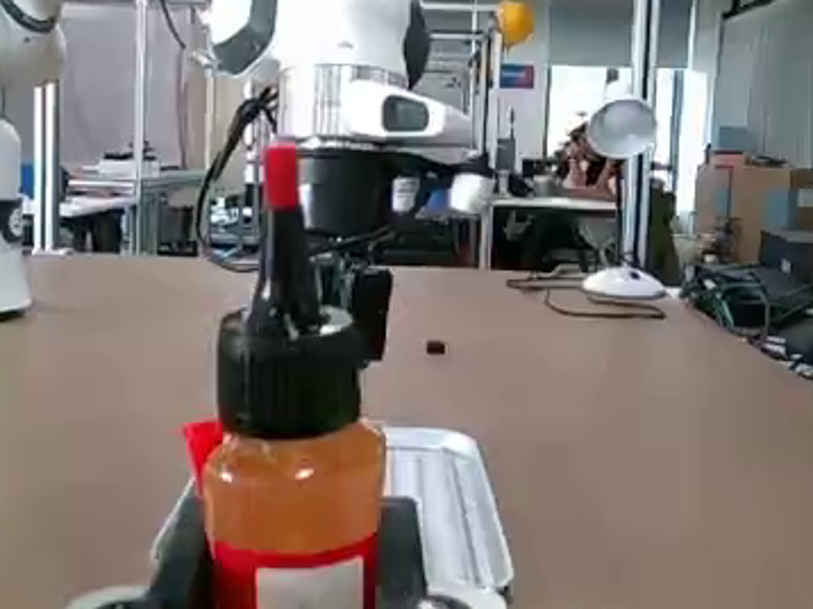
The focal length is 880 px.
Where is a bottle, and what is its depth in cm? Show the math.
Position in the image: (291, 482)
Opposite edges: (211, 453), (381, 466)
Apparent size = √((381 - 211)² + (466 - 453)²) = 170 px
Physical size ≈ 2.5 cm
Depth = focal length × physical size / apparent size = 880 × 2.5 / 170 = 12.9 cm
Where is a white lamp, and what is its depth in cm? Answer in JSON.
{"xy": [625, 121], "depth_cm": 140.7}
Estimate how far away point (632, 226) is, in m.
1.639
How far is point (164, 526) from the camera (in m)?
0.502
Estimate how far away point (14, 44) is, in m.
1.058
